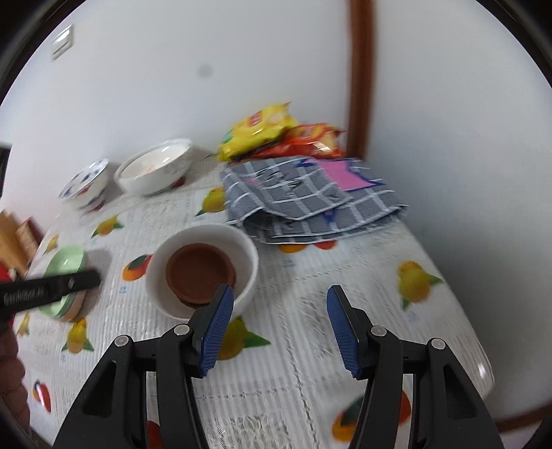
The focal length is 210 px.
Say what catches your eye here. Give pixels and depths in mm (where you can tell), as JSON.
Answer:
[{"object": "blue-patterned bowl", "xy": [86, 183]}, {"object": "brown wooden post", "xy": [361, 76], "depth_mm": 422}, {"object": "large white bowl", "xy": [155, 169]}, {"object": "folded grey checked cloth", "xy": [311, 197], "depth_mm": 324}]

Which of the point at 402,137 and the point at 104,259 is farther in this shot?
the point at 402,137

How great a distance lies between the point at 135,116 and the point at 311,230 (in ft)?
1.750

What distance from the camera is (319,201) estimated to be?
316 mm

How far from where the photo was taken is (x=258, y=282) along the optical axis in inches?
10.03

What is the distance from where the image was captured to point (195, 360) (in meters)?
0.063

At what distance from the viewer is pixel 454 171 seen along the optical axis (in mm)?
286

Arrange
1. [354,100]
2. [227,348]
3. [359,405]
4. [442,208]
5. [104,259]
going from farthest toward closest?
[354,100] → [442,208] → [104,259] → [227,348] → [359,405]

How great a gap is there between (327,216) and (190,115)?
436 mm

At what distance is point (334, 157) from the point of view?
39.0 centimetres

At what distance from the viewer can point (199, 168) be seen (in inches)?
18.53

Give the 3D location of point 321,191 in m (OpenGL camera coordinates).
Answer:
(0.065, 0.070, -0.331)

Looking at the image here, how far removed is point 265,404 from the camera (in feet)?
0.507

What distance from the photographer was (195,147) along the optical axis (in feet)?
1.682

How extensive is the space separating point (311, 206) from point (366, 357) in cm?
25.9

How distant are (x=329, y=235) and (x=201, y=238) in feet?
0.558

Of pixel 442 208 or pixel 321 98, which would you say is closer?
pixel 442 208

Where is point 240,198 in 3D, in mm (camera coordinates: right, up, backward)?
(-52, 48, -270)
